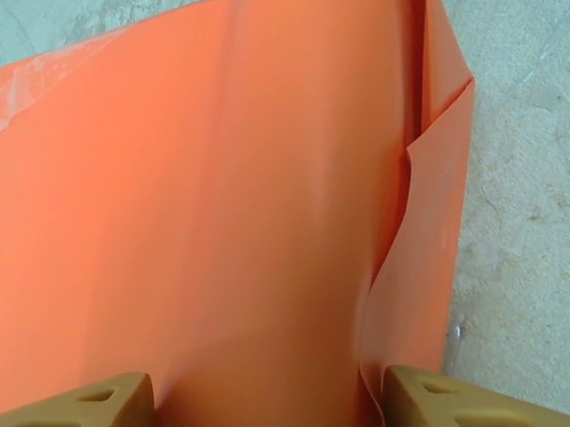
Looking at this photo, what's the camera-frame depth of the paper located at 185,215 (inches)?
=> 4.0
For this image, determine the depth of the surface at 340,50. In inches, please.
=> 3.1
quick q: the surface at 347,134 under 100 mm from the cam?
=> Yep.
